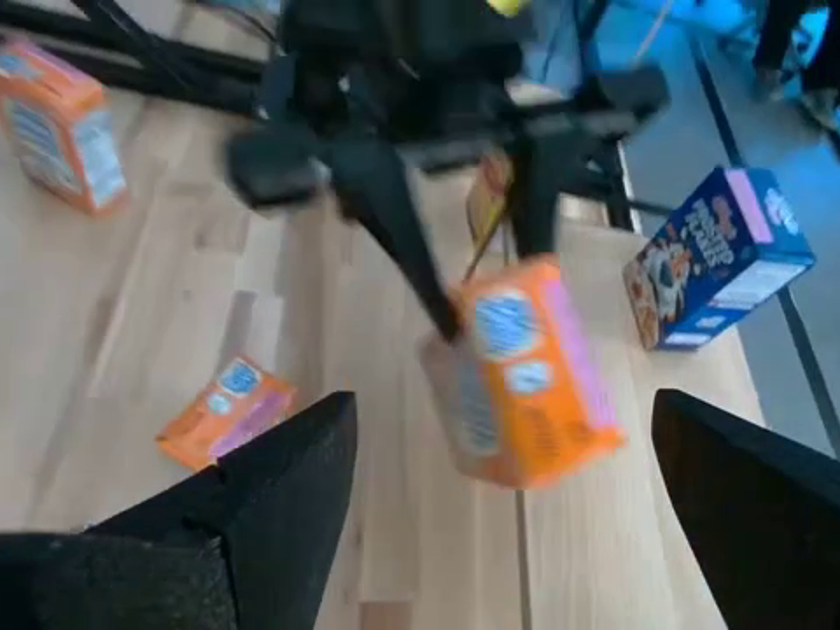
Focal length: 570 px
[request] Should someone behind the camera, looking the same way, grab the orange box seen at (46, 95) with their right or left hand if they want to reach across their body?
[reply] right
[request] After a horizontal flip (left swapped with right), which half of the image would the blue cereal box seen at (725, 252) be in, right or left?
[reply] left
